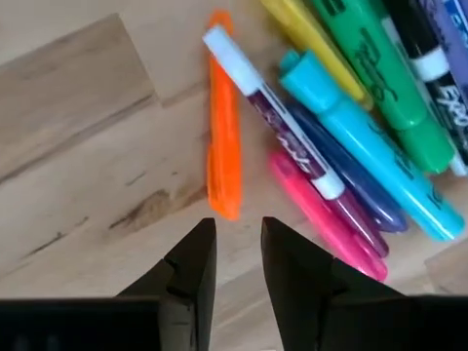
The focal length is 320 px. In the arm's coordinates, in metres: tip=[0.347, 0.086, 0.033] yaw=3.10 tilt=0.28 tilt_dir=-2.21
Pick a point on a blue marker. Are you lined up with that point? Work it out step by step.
Blue marker: at (306, 81)
Spot straight below the gripper: (221, 207)
Error right in the picture ≈ 0.034 m
Error up in the picture ≈ 0.054 m
Picture right, in the arm's axes = (cos(yaw), sin(yaw)) = (cos(3.10), sin(3.10)) = (-0.999, 0.042)
Picture up, in the arm's axes = (-sin(yaw), cos(yaw)) = (-0.042, -0.999)
Move = error right * picture right + error up * picture up = 0.034 * (-0.999, 0.042) + 0.054 * (-0.042, -0.999) = (-0.036, -0.053) m
Target = tip + move = (0.347, 0.086) + (-0.036, -0.053) = (0.311, 0.033) m
Distance to move = sqrt((-0.036)^2 + (-0.053)^2) = 0.064 m
Lined up (within 0.02 m)? 0.064 >= 0.02, so no
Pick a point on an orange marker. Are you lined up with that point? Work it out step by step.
Orange marker: at (223, 150)
Spot straight below the gripper: (221, 207)
Error right in the picture ≈ 0.001 m
Error up in the picture ≈ 0.026 m
Picture right, in the arm's axes = (cos(yaw), sin(yaw)) = (cos(3.10), sin(3.10)) = (-0.999, 0.042)
Picture up, in the arm's axes = (-sin(yaw), cos(yaw)) = (-0.042, -0.999)
Move = error right * picture right + error up * picture up = 0.001 * (-0.999, 0.042) + 0.026 * (-0.042, -0.999) = (-0.002, -0.026) m
Target = tip + move = (0.347, 0.086) + (-0.002, -0.026) = (0.345, 0.060) m
Distance to move = sqrt((-0.002)^2 + (-0.026)^2) = 0.026 m
Lined up (within 0.02 m)? 0.026 >= 0.02, so no
